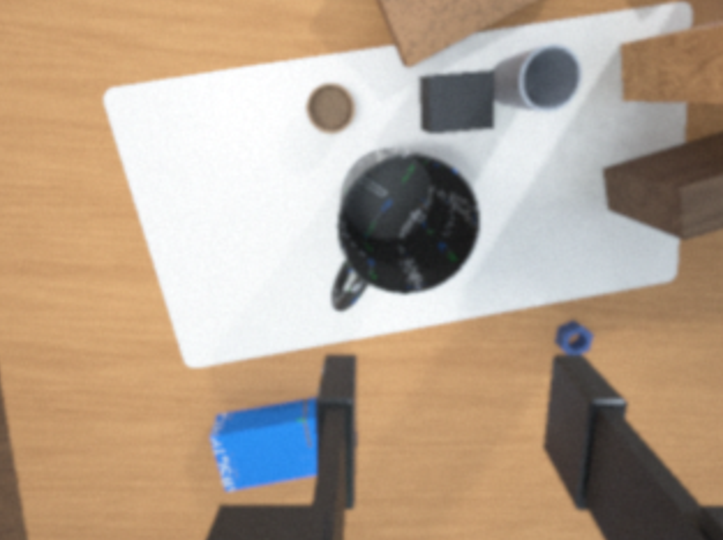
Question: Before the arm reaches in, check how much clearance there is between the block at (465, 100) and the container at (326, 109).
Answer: 0.048 m

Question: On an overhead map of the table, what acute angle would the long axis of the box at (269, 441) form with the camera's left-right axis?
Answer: 8 degrees

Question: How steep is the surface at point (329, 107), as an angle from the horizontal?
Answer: 1 degree

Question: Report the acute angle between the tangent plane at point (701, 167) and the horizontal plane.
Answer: 89 degrees

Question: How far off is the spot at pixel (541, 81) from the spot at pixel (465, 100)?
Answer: 0.063 m

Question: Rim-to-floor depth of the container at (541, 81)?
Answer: 0.060 m

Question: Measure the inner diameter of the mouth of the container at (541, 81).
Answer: 0.035 m

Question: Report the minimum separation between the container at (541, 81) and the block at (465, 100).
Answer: 0.006 m

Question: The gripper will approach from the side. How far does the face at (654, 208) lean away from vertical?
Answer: 0 degrees

